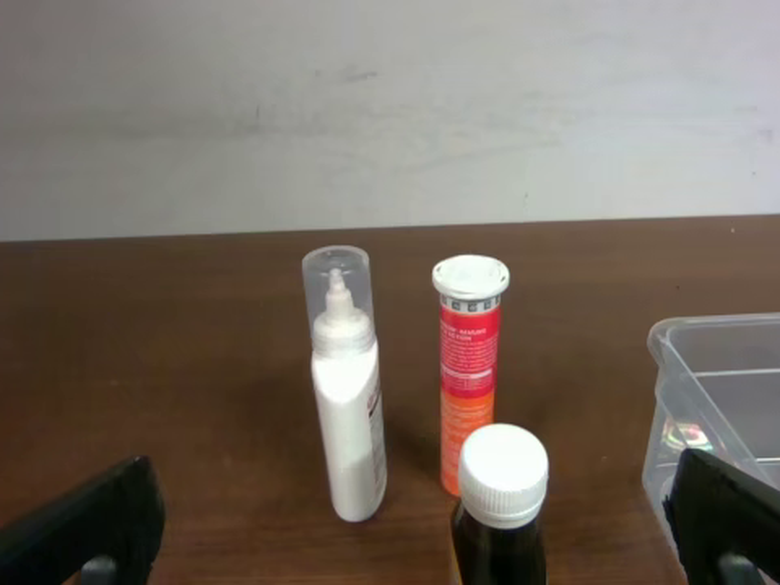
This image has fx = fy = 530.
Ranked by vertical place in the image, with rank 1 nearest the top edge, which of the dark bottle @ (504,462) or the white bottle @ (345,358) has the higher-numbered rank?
the dark bottle

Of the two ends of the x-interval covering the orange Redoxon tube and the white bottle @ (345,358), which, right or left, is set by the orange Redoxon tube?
right

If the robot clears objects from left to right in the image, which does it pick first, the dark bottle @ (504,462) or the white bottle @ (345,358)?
the white bottle

